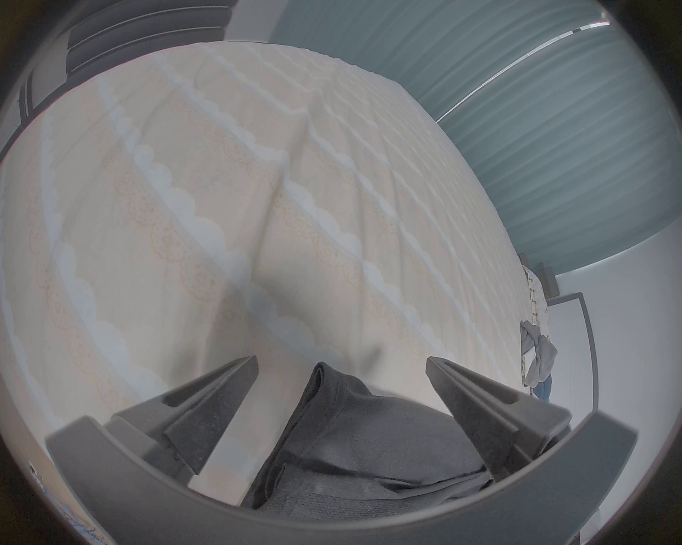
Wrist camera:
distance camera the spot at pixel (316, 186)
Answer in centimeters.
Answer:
Roughly 14.6 cm from the viewpoint.
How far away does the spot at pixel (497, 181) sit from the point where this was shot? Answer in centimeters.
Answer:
Looks like 98.3 cm.
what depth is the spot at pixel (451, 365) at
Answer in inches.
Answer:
Somewhere near 3.0 in.
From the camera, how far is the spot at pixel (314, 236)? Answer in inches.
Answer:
The spot at pixel (314, 236) sits about 5.2 in away.
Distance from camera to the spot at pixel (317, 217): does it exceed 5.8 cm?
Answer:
yes
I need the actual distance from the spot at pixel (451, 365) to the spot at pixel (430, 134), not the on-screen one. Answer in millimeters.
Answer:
roughly 711 mm
